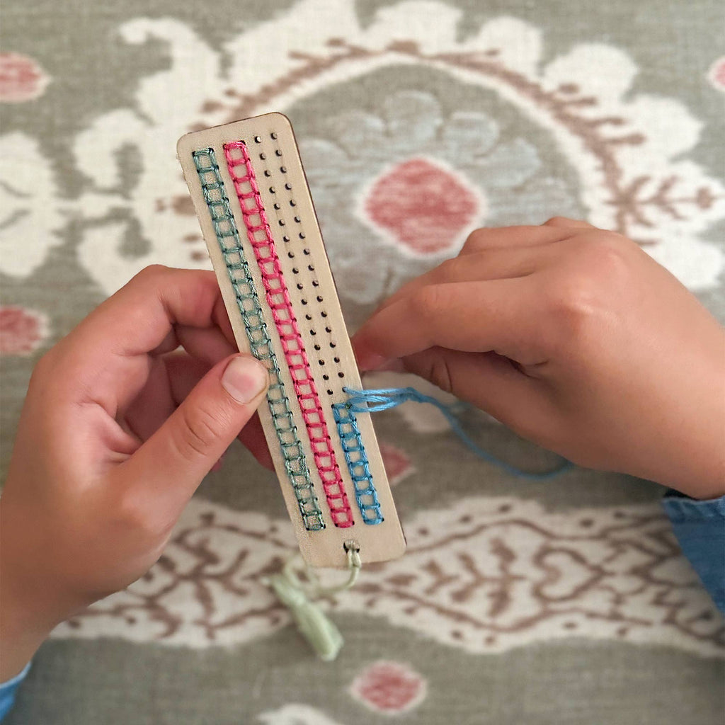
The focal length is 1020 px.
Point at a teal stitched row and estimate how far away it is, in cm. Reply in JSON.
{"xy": [257, 334], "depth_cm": 32.0}
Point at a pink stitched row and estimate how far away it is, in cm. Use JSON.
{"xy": [288, 330], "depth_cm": 31.7}
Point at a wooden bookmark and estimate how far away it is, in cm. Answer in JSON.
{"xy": [294, 334], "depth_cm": 31.8}
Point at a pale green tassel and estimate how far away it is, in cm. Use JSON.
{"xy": [306, 604], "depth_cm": 37.8}
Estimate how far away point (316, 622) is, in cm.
37.5
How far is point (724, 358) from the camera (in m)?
0.330
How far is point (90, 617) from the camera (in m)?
0.389
